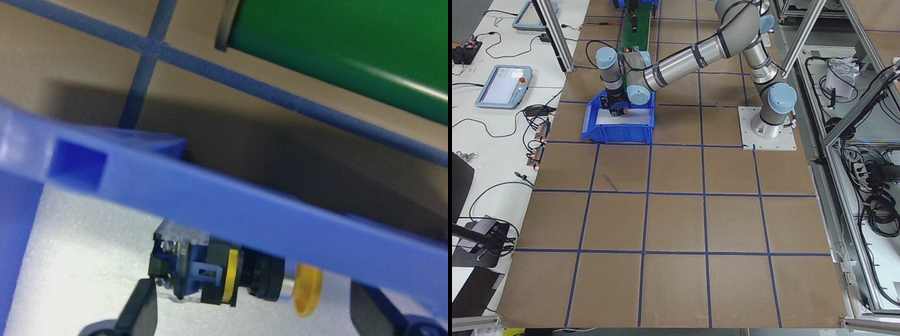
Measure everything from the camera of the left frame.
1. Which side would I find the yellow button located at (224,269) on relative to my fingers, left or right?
Left, that's it.
